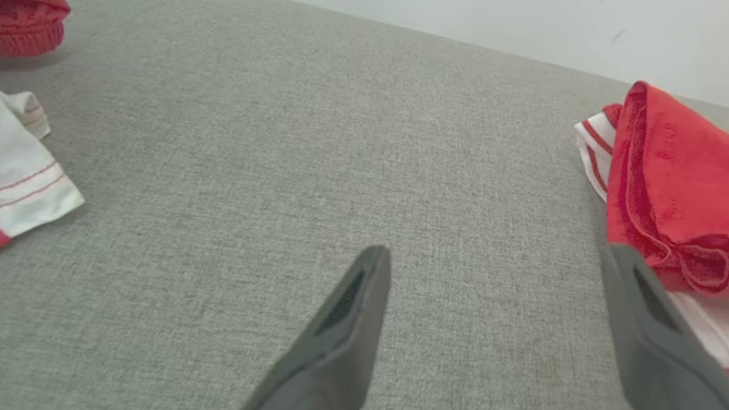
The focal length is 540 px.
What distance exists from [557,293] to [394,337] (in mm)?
74

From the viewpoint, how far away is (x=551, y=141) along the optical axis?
306 mm

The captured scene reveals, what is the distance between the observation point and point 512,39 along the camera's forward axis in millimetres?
606

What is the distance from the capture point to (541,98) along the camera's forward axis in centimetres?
35.6

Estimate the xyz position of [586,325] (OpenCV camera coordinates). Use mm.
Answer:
(91, 50, 201)

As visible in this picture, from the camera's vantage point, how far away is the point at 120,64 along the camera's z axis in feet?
1.043

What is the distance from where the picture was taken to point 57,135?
26.2cm

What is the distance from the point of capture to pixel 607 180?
256mm

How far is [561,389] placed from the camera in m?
0.180

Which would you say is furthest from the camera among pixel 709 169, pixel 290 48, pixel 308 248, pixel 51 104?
pixel 290 48

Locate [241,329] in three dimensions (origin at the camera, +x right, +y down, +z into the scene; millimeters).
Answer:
(-41, 43, 192)

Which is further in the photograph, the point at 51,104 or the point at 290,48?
the point at 290,48

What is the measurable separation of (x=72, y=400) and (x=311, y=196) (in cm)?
11.4

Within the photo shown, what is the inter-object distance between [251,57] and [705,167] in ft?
0.882

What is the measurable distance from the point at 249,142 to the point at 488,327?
0.476ft

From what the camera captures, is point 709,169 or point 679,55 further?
point 679,55

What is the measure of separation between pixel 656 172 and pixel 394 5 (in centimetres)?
44.1

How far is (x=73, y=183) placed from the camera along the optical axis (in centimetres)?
23.9

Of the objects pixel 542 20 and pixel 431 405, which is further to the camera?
pixel 542 20

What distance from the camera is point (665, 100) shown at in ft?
0.797

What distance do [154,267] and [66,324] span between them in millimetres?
32

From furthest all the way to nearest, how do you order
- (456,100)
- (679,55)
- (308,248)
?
(679,55) > (456,100) > (308,248)

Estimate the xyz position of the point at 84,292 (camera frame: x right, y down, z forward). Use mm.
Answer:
(-93, 30, 200)
